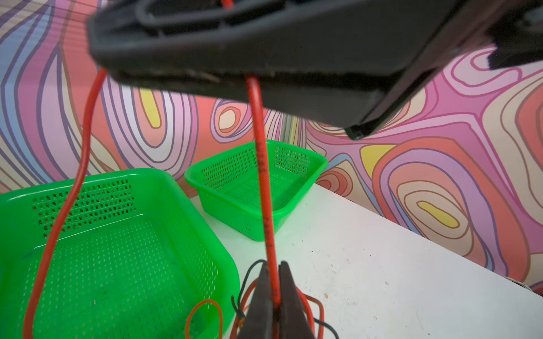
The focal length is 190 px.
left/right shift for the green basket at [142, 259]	Left by 0.228 meters
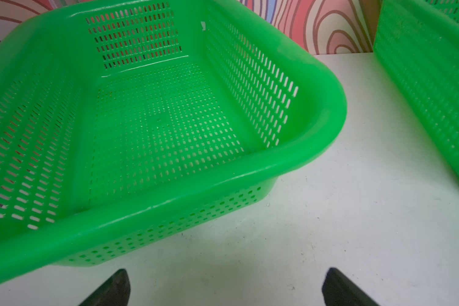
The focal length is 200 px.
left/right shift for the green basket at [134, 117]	Left by 0.124 meters
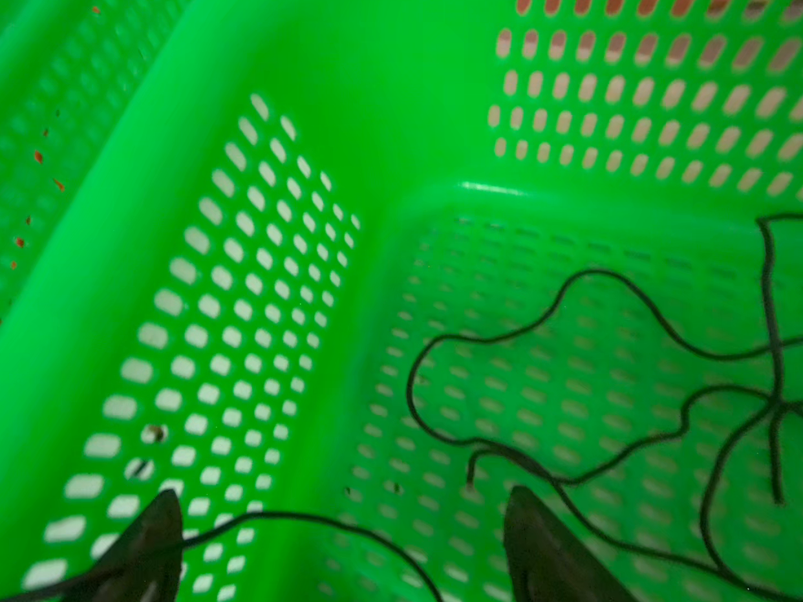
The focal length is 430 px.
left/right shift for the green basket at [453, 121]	Right by 0.039 meters
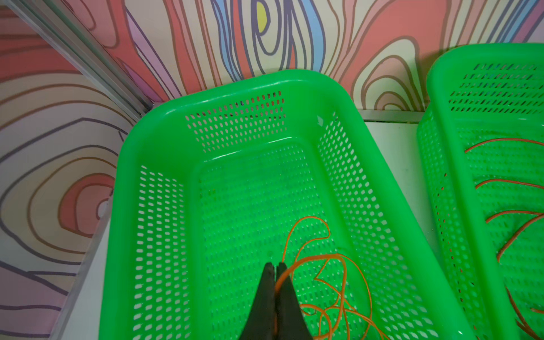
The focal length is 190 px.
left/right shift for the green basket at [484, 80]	Right by 0.281 meters
